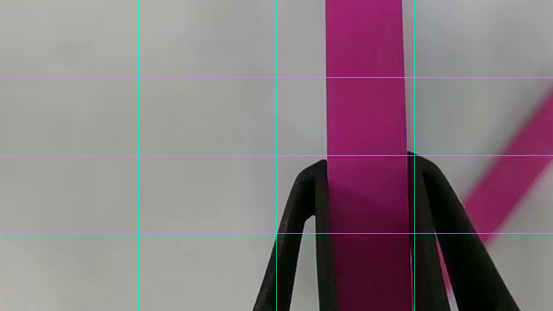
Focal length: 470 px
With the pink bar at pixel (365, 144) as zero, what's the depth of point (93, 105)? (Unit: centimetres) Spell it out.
Eleven centimetres
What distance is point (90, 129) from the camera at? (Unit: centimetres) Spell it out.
Twenty-three centimetres
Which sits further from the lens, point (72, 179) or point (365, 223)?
Point (72, 179)
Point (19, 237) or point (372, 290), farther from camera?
Point (19, 237)
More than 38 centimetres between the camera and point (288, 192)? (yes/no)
No
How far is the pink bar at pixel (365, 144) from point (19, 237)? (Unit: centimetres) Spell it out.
Eighteen centimetres
